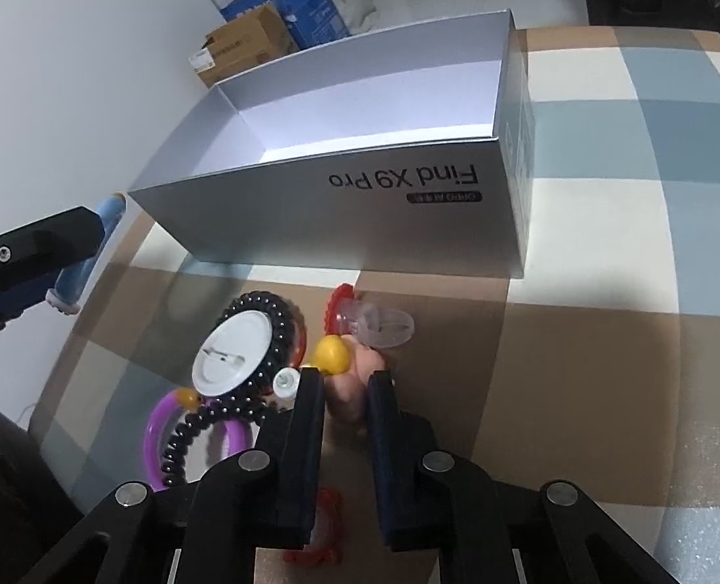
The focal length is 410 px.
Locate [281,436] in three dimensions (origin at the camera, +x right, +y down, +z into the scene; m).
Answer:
(-0.017, 0.032, 0.085)

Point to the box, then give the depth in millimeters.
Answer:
(355, 209), 136 millimeters

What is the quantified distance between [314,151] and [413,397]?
6.71 inches

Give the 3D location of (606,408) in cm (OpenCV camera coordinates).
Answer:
(7.4, 3.6, 10.2)

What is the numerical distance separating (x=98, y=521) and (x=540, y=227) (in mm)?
163

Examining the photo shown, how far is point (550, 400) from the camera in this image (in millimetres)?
112

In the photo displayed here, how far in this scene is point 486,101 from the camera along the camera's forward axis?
0.579ft

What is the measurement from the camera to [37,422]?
0.217m

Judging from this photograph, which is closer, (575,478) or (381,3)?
(575,478)

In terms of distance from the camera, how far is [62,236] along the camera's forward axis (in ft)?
0.355

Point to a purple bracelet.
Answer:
[158, 424]

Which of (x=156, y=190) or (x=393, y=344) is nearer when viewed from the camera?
(x=393, y=344)

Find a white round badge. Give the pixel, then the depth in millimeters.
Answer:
(234, 346), 157 millimeters

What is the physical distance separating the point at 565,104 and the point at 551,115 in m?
0.012

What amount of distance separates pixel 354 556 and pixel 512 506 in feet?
0.226

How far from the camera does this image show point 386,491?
70 millimetres

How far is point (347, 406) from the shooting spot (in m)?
0.117

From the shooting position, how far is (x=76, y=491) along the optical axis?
16.6cm

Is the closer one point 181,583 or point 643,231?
point 181,583

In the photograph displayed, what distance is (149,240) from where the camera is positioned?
268 mm
